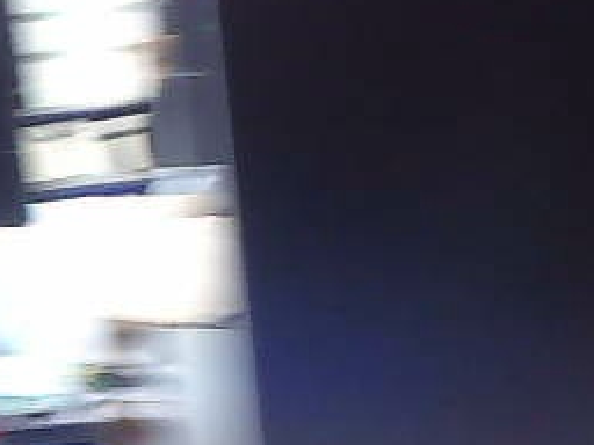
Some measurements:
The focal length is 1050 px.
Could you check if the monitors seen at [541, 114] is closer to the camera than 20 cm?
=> no
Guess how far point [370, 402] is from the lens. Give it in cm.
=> 46.9 cm.
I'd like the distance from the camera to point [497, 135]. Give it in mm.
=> Depth: 419 mm.
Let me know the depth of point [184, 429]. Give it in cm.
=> 71.4 cm, roughly.
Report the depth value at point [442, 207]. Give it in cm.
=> Estimated at 43.3 cm.
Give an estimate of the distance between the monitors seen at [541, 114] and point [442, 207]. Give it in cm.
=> That's roughly 5.2 cm.
